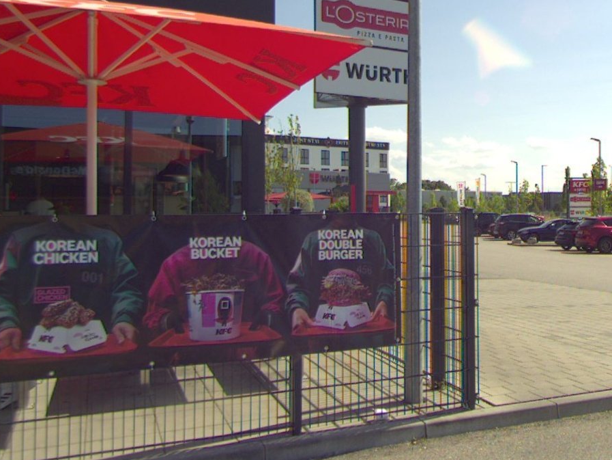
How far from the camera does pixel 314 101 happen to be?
5041 centimetres

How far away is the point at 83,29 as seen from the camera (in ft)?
20.9

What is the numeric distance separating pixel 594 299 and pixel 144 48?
7.73 metres

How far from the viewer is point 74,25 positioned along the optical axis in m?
6.86

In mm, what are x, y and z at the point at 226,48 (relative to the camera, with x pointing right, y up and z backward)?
(-770, 1719, -6746)

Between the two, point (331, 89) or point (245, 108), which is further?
point (331, 89)

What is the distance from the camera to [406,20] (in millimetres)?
4484

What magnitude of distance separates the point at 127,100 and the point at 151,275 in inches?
196

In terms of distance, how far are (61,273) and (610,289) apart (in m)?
10.8

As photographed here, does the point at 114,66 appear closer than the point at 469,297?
Yes

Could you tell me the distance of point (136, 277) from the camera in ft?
12.4

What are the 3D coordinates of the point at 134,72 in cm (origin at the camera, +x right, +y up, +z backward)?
(-187, 168, -776)

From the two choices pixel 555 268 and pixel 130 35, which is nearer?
pixel 130 35

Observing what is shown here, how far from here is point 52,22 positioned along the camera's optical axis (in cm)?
675

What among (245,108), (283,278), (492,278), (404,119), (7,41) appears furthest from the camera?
(492,278)

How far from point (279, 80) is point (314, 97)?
4426 cm

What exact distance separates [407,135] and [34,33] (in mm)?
3639

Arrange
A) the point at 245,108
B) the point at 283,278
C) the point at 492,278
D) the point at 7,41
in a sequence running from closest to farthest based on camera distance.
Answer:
the point at 283,278 → the point at 7,41 → the point at 245,108 → the point at 492,278

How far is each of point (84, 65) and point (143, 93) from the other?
1.84m

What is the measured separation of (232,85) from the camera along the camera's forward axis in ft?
25.8

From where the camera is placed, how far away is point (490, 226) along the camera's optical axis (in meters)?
46.0

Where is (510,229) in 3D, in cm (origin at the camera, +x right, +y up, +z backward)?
(1349, 2, -4308)

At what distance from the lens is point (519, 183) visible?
73.7 metres
